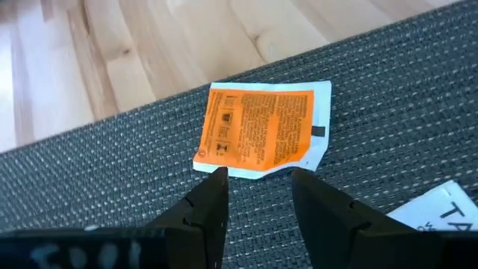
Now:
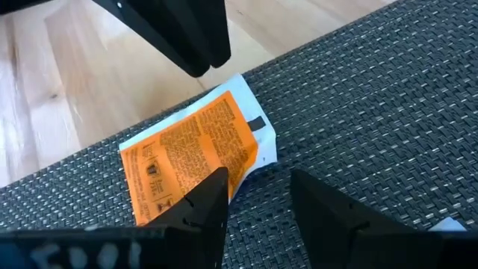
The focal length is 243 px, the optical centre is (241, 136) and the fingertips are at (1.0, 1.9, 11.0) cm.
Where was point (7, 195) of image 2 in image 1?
[94, 130]
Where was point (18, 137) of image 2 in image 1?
[96, 86]
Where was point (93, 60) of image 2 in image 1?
[161, 23]
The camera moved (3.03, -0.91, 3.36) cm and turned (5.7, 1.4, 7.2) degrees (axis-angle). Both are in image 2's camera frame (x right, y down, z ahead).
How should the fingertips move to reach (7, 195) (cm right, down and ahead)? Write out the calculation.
Match in image 1: (94, 130)
Lens distortion: small
Corrected for the turn = (94, 130) rotated by (-5.7, -1.4, -7.2) degrees = (87, 174)
Shift in x = 87 - 7 = 80 px
Pixels from centre = 87 - 241 = -154 px
Depth = (focal length * move right - pixels from centre * move ahead) / shift = (243 * 3.03 - (-154) * 3.36) / 80 = (736.29 - (-517.44)) / 80 = 1253.73 / 80 = 15.7 cm
Right of the camera ~ -15.3 cm
Down from the camera ~ 3.8 cm
From the fingertips = (right, down, depth) - fingertips = (-15.3, 3.8, 15.7) - (1.0, 1.9, 11.0) = (-16.3, 1.9, 4.7) cm
Between the fingers? no
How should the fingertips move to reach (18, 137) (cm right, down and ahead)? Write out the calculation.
Match in image 1: (96, 86)
Lens distortion: small
Corrected for the turn = (96, 86) rotated by (-5.7, -1.4, -7.2) degrees = (86, 129)
Shift in x = 86 - 18 = 68 px
Pixels from centre = 86 - 241 = -155 px
Depth = (focal length * move right - pixels from centre * move ahead) / shift = (243 * 3.03 - (-155) * 3.36) / 68 = (736.29 - (-520.8)) / 68 = 1257.09 / 68 = 18.5 cm
Right of the camera ~ -17.2 cm
Down from the camera ~ 0.1 cm
From the fingertips = (right, down, depth) - fingertips = (-17.2, 0.1, 18.5) - (1.0, 1.9, 11.0) = (-18.2, -1.8, 7.5) cm
Between the fingers? no
